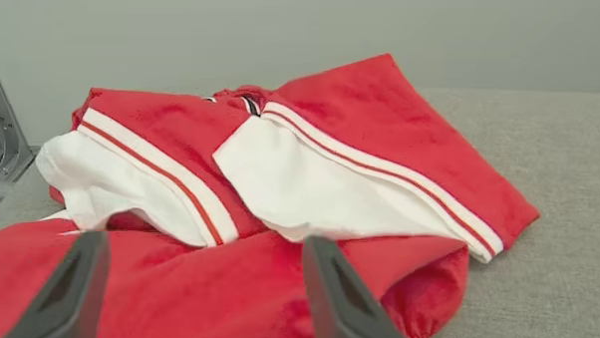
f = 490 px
What's the depth to pixel (x=196, y=87)?
(A) 26.6 inches (B) 18.1 inches
A
What's the depth to pixel (x=405, y=129)?
(A) 22.2 inches (B) 12.1 inches
B
What's the depth to pixel (x=381, y=259)?
(A) 5.3 inches (B) 3.6 inches (C) 11.4 inches (D) 7.8 inches
D
What's the depth to pixel (x=185, y=25)?
(A) 36.4 inches (B) 24.7 inches (C) 53.7 inches
B
What's the depth to pixel (x=431, y=183)?
(A) 2.7 inches (B) 6.8 inches (C) 10.9 inches (D) 4.3 inches
C
What's the depth to pixel (x=590, y=19)?
(A) 12.4 inches (B) 56.7 inches (C) 26.6 inches (D) 5.8 inches
C
How far is pixel (x=381, y=259) away from pixel (x=431, y=183)?
(A) 3.6 inches (B) 2.2 inches
A
